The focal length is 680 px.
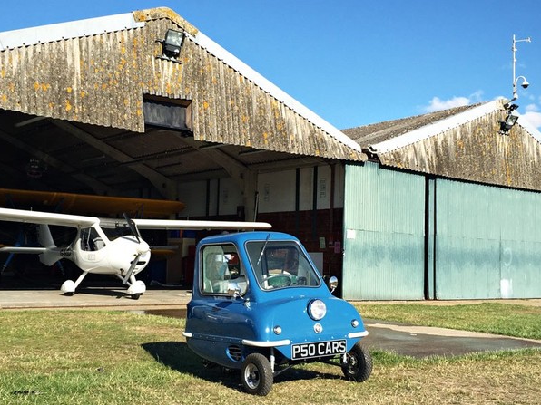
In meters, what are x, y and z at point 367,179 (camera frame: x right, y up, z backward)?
(3.10, 0.73, -22.09)

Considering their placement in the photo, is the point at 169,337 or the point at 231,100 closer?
the point at 169,337

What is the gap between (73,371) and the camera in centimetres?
721

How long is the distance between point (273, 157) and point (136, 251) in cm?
667

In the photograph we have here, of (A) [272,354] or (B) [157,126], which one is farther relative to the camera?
(B) [157,126]

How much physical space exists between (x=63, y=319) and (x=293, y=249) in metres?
6.84

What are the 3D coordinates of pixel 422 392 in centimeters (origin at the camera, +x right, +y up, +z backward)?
(145, -183, -662)

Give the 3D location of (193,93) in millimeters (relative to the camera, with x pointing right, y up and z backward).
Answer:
(-2078, 2951, -18311)

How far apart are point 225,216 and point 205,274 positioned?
19.5 metres

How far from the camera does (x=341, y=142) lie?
70.0 feet

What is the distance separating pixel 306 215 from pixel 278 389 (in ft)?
54.7

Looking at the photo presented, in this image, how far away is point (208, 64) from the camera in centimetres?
1873

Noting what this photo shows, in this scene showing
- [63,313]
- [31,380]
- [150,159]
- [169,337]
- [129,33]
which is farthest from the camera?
[150,159]

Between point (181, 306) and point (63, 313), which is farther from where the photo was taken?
point (181, 306)

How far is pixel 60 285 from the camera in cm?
2508

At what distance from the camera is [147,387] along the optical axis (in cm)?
649

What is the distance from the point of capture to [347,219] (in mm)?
21493

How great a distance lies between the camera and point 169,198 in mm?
29327

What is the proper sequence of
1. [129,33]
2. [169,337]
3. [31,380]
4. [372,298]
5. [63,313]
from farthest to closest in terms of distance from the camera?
[372,298] > [129,33] > [63,313] > [169,337] > [31,380]

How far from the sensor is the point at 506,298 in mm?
26419

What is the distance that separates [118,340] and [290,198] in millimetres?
14617

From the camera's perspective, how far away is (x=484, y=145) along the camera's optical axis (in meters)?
25.5

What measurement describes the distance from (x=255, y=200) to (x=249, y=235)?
59.1 feet
